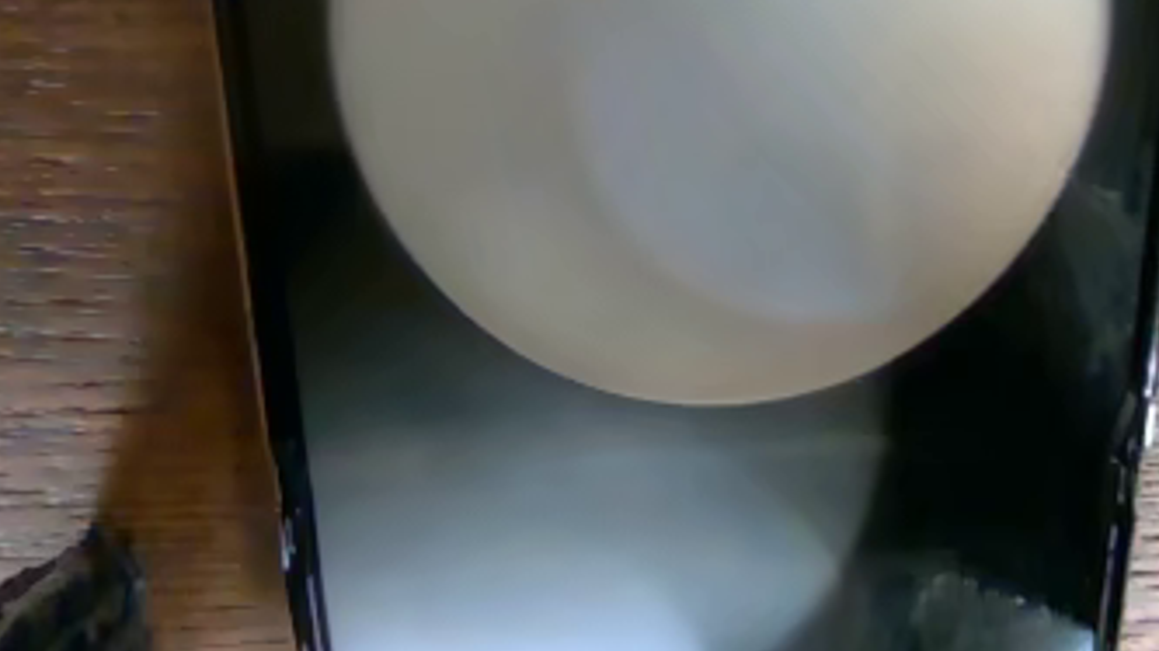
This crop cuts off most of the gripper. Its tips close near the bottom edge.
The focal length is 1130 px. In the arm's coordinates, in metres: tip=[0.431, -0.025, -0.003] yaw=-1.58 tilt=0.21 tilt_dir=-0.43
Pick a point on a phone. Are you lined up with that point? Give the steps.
Phone: at (826, 558)
Where the gripper would land: (669, 611)
Gap right in the picture: about 0.013 m
Gap up in the picture: about 0.004 m
Picture right, in the arm's axes = (cos(yaw), sin(yaw)) = (cos(-1.58), sin(-1.58)) = (-0.009, -1.000)
Picture up, in the arm's axes = (-sin(yaw), cos(yaw)) = (1.000, -0.009)
Move = gap right * picture right + gap up * picture up = 0.013 * (-0.009, -1.000) + 0.004 * (1.000, -0.009) = (0.004, -0.013) m
Goal = tip + move = (0.431, -0.025) + (0.004, -0.013) = (0.435, -0.038) m
Distance to move = sqrt(0.004^2 + (-0.013)^2) = 0.014 m
Lined up (within 0.02 m)? 0.014 < 0.02, so yes
